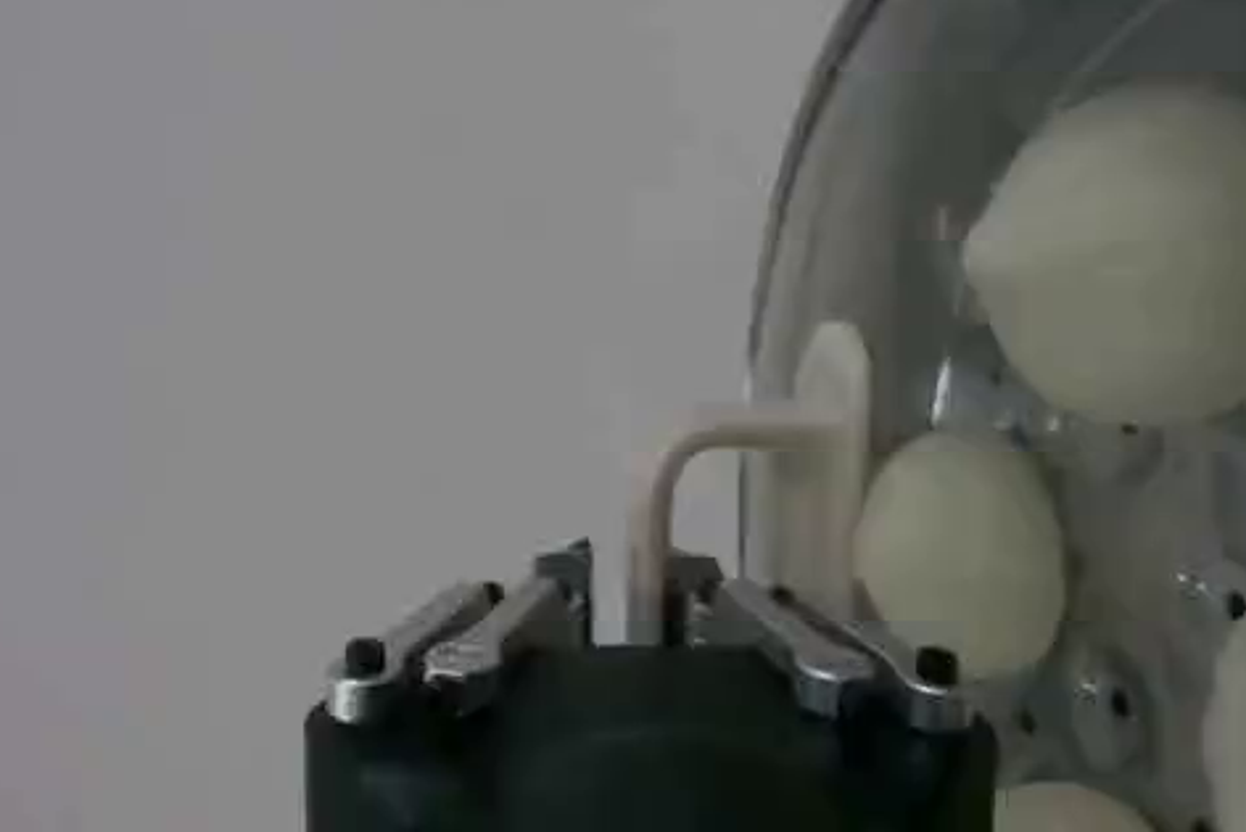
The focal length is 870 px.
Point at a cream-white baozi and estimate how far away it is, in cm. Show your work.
Pixel: (1144, 236)
Edge pixels: (1060, 404), (1242, 101)
Size in the image = √((1242 - 1060)² + (404 - 101)²) = 353 px
Actual size ≈ 7.4 cm
Depth = focal length · actual size / size in the image = 870 · 7.4 / 353 = 18.2 cm
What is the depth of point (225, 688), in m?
0.510
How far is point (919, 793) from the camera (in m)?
0.111
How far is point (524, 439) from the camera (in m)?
0.492
